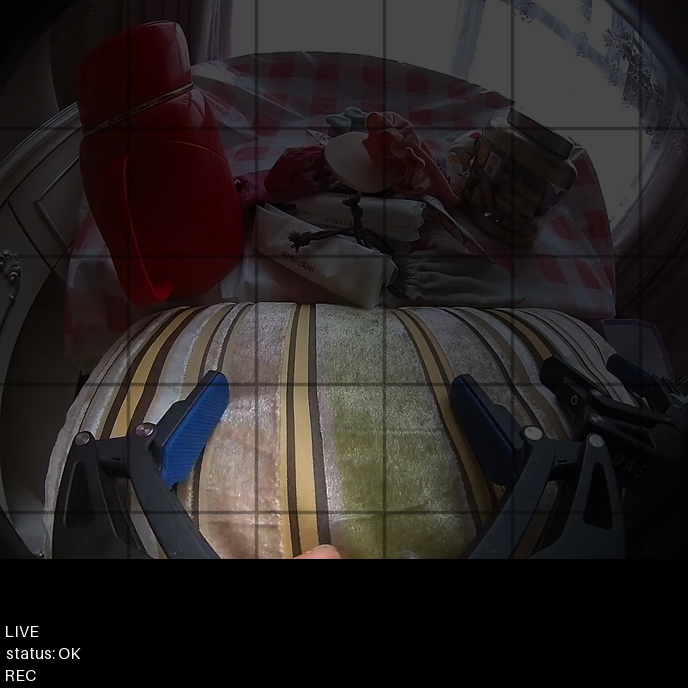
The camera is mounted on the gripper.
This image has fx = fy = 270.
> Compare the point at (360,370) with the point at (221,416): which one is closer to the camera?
In the comparison between the point at (360,370) and the point at (221,416), the closer to the camera is the point at (221,416).
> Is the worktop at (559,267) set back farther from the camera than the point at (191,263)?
Yes.
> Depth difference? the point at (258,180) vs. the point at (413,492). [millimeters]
Behind the point at (413,492), at a greater camera distance, sits the point at (258,180), by 194 millimeters.
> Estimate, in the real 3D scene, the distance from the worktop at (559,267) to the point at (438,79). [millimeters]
Straight-line distance, the worktop at (559,267) to the point at (438,79): 544 millimeters.
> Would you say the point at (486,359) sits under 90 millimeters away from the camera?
No.
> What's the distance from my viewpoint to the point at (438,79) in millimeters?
The point at (438,79) is at a depth of 471 millimeters.
